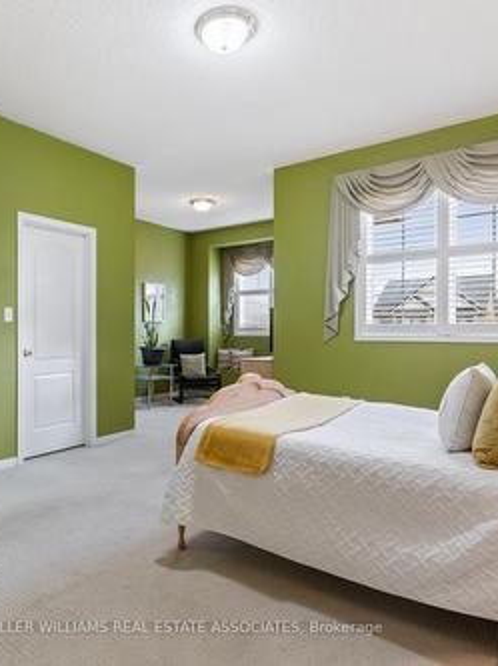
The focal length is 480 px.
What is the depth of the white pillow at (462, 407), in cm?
199.8
